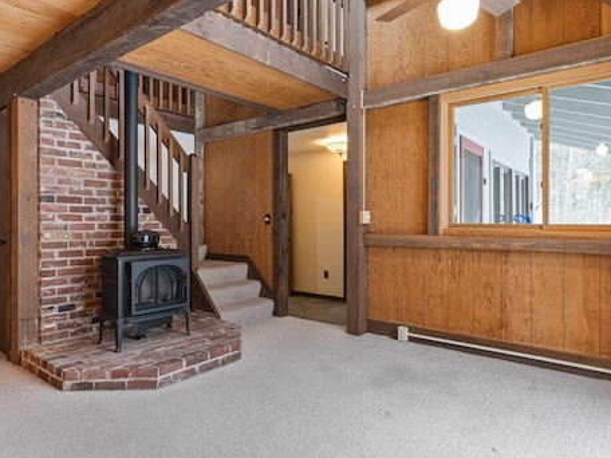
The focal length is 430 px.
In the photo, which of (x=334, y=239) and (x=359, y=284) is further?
(x=334, y=239)

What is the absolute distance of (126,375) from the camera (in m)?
2.69

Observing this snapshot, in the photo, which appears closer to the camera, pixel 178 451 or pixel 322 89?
pixel 178 451

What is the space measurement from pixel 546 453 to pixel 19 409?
282cm

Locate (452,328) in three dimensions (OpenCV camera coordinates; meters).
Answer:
(1.29, 0.88, 3.86)

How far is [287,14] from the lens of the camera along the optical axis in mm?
3727

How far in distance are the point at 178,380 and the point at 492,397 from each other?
2049mm

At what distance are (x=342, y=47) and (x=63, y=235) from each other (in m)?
3.15

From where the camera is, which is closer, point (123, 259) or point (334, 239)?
point (123, 259)

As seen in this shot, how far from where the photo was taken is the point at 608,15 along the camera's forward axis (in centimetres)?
316

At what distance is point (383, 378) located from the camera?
10.0 ft

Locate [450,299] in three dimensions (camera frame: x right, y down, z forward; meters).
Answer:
(1.28, 0.62, 3.86)

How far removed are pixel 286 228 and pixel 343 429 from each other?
2949mm

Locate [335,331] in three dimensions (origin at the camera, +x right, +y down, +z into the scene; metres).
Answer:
(0.30, 1.04, 4.34)

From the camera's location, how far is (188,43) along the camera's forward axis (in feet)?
9.62

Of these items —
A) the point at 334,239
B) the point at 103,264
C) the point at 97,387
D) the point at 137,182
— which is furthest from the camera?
the point at 334,239

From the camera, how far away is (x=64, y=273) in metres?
3.31

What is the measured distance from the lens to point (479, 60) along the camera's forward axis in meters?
3.68

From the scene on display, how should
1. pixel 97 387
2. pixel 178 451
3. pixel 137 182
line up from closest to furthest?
pixel 178 451, pixel 97 387, pixel 137 182

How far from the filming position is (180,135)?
5461 millimetres

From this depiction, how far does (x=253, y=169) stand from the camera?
5146mm

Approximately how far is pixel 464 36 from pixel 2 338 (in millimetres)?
4659

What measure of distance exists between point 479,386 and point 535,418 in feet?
1.60
